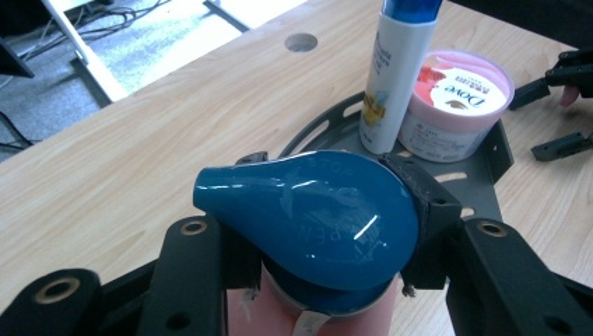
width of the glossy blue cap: 1.3 inches
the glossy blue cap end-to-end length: 2.3 inches
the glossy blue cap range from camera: 2.9 inches
